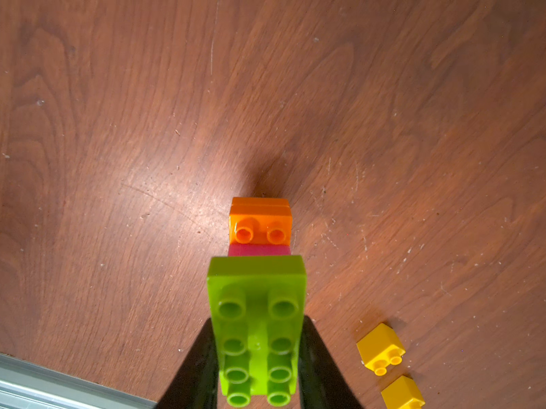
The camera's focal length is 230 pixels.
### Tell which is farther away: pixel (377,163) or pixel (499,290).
pixel (499,290)

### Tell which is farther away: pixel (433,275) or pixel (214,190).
pixel (433,275)

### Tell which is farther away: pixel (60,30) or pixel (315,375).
pixel (60,30)

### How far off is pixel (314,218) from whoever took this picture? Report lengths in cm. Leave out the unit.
16.3

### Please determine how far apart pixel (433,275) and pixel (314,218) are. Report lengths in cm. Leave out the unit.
11.0

